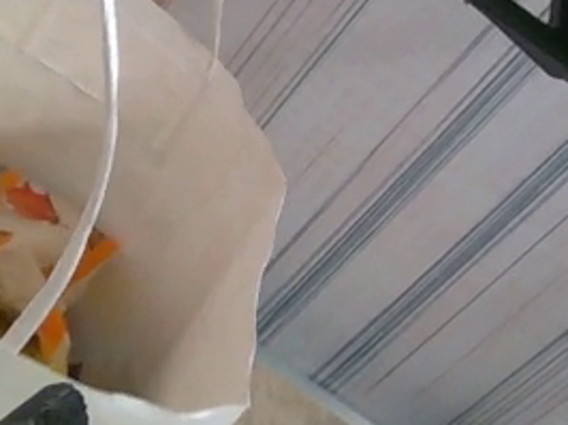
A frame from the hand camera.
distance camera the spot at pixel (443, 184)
602 millimetres

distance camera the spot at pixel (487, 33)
535 millimetres

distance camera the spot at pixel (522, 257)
622 millimetres

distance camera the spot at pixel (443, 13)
535 millimetres

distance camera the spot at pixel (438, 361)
690 millimetres

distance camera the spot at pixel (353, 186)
616 millimetres

